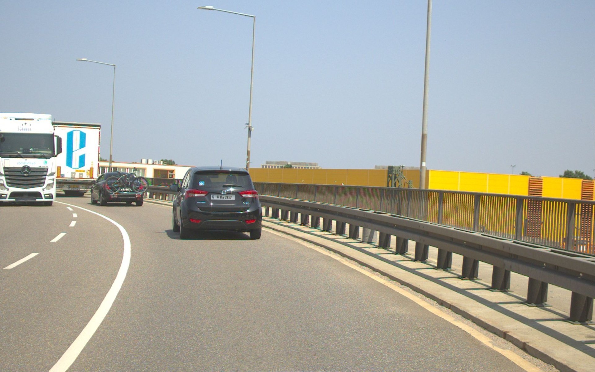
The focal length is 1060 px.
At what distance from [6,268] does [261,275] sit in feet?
12.4

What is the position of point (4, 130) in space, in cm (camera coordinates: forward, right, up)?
(4340, -1199, 224)

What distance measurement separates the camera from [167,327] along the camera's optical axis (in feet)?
33.1

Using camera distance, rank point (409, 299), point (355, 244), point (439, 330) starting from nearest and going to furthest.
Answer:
point (439, 330) < point (409, 299) < point (355, 244)

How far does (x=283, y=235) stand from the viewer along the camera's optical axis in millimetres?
23101

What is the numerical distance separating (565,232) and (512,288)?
5963mm

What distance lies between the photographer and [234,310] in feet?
37.1

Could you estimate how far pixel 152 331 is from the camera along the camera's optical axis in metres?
9.91

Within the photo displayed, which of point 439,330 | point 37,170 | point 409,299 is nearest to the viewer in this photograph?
point 439,330

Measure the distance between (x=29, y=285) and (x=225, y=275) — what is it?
275 centimetres

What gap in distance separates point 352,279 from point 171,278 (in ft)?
8.09

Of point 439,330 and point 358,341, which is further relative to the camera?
point 439,330

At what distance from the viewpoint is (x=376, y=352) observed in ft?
29.1

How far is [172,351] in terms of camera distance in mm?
8753

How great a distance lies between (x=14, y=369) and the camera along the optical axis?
7840mm

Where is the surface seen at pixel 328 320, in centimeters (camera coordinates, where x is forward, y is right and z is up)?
(1068, 31, -134)

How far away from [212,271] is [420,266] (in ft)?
10.1

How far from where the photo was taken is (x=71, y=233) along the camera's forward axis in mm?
23427

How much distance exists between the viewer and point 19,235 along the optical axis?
2263 cm

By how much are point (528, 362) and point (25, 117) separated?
38026mm

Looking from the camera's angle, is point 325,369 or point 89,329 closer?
point 325,369

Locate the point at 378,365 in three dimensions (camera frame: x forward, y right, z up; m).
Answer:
(8.29, 0.63, -1.39)
